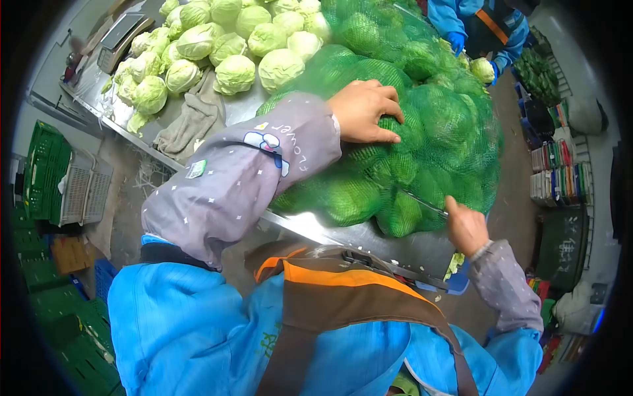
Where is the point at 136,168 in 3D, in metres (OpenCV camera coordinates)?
(-1.444, -0.200, 1.113)

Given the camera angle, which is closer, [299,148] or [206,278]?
[206,278]

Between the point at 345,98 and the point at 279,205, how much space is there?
259mm

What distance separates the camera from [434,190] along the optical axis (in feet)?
1.471

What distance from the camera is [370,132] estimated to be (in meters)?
0.243

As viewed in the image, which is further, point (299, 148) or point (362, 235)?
point (362, 235)

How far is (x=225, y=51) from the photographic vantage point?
421 mm

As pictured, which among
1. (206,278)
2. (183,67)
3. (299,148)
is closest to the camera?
(206,278)

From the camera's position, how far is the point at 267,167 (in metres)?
0.191

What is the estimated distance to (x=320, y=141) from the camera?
0.186m

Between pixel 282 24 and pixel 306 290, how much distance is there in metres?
0.683

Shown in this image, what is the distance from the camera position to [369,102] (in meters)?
0.226

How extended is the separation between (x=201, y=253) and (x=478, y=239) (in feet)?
1.298

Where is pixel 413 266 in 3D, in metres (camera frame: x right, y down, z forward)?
(0.292, 0.221, 0.543)

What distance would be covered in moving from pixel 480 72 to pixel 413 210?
84.6 cm

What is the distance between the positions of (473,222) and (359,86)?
29.7cm

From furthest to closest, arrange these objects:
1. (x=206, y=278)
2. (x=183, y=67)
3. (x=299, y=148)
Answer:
(x=183, y=67), (x=299, y=148), (x=206, y=278)

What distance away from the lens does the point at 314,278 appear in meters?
0.228

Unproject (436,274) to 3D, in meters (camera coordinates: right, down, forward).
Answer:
(0.392, 0.266, 0.550)

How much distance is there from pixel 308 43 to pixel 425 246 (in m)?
0.696

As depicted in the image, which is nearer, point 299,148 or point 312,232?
point 299,148

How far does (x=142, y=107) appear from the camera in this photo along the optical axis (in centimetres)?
38.3

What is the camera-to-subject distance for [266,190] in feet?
0.643
